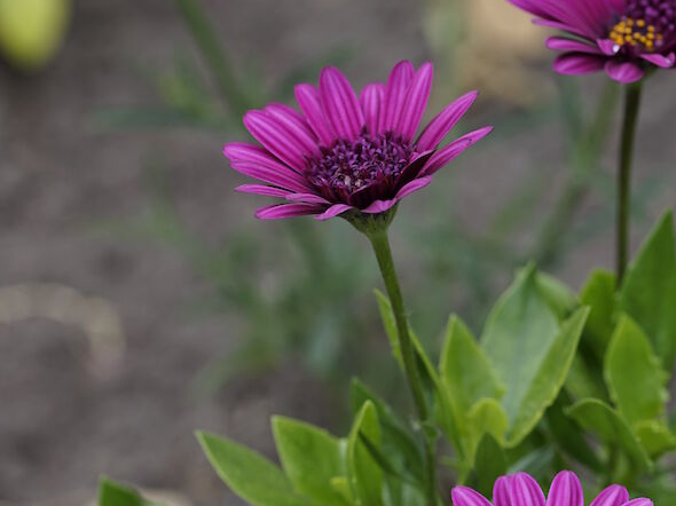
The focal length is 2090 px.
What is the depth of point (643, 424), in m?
0.449
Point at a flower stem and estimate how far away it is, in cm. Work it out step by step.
Pixel: (407, 350)
Opposite edges: (377, 224), (433, 504)
Apparent span = √((433 - 377)² + (504 - 224)²) = 286 px
True span ≈ 5.3 cm
Depth = focal length × true span / apparent span = 2090 × 5.3 / 286 = 38.7 cm
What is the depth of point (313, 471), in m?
0.446
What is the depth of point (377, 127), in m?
0.409
